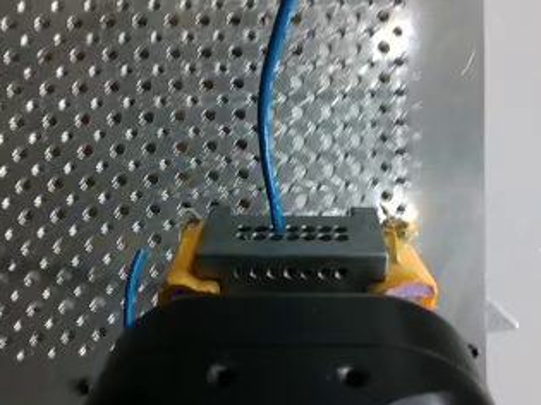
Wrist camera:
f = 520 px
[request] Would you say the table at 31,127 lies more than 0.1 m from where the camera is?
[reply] Yes
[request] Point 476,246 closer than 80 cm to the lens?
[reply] Yes
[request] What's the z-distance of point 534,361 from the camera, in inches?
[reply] Around 17.0 in
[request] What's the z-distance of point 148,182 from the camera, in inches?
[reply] Around 14.5 in
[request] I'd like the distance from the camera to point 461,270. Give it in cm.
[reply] Around 38.7 cm
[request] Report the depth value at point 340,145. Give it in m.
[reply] Around 0.372 m
